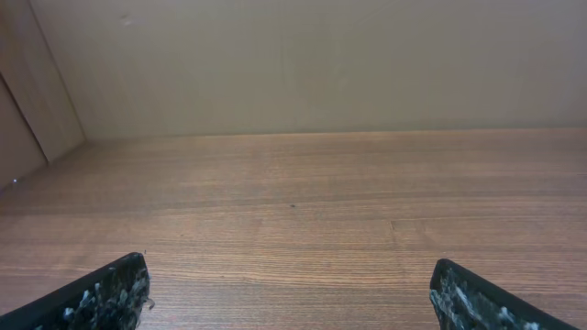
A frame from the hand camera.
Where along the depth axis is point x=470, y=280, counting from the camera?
Approximately 7.7 cm
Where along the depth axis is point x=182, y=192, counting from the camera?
Approximately 45.7 cm
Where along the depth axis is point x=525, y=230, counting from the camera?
Approximately 34.2 cm
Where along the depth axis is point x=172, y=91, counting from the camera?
Approximately 62.0 cm
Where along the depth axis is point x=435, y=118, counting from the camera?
Approximately 60.6 cm
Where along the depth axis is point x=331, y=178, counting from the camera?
Approximately 46.8 cm
